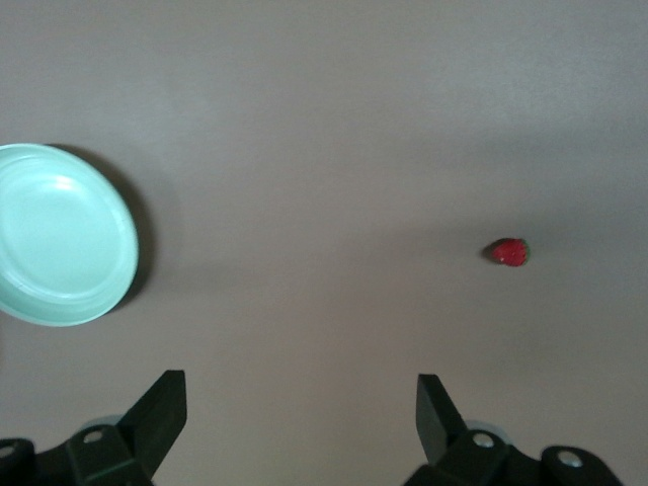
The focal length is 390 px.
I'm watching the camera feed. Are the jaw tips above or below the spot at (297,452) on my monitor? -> above
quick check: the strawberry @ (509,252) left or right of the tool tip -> right
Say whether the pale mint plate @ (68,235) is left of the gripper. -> yes
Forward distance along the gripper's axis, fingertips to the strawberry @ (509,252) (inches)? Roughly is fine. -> 10 inches
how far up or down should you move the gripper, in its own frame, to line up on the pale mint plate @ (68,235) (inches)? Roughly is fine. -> up by 2 inches
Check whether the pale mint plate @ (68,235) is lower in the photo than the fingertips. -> no
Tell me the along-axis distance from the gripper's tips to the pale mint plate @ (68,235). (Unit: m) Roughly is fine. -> 0.27 meters
